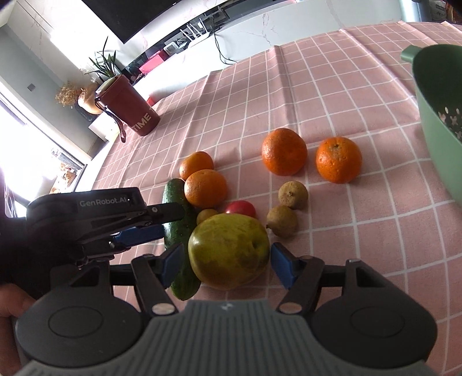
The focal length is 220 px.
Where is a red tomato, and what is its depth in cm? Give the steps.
Location: (241, 206)
Edge pixels: (227, 205), (255, 210)
Span in the image = √((255 - 227)² + (210 - 205)²) = 28 px
Real span ≈ 2.7 cm
Depth = focal length × real span / span in the image = 220 × 2.7 / 28 = 21.2 cm
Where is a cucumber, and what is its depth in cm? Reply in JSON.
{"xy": [185, 285], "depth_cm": 17.7}
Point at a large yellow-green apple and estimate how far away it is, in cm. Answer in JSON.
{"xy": [228, 248], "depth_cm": 14.4}
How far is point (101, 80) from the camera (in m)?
1.809
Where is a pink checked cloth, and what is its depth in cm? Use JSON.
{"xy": [347, 82], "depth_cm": 24.1}
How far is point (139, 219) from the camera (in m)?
0.146
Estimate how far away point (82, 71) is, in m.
1.665
